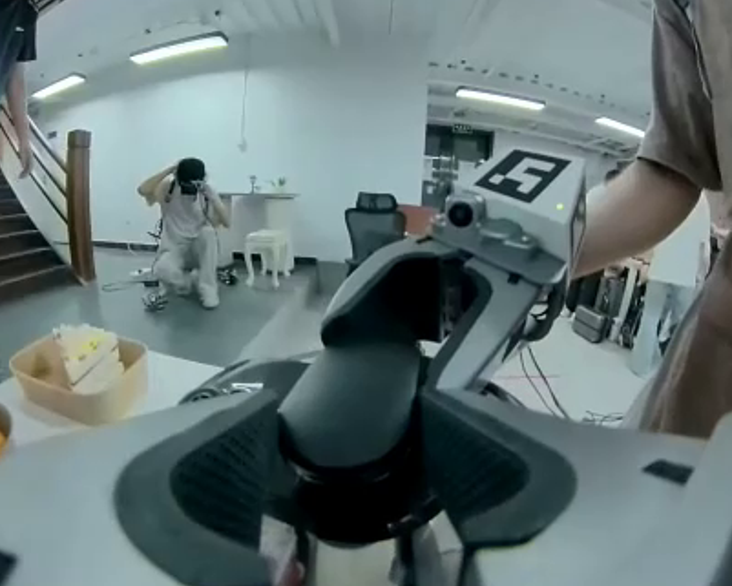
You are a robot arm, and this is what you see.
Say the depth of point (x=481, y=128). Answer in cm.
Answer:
428.9 centimetres
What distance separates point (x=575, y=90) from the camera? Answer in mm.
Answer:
2682 millimetres
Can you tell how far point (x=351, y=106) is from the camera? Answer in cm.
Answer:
241.0 centimetres
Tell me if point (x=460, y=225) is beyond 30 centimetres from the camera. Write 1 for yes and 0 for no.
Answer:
0
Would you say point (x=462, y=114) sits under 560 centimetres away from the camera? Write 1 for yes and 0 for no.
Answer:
1
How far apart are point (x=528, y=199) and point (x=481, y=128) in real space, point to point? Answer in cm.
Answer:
543.2 centimetres
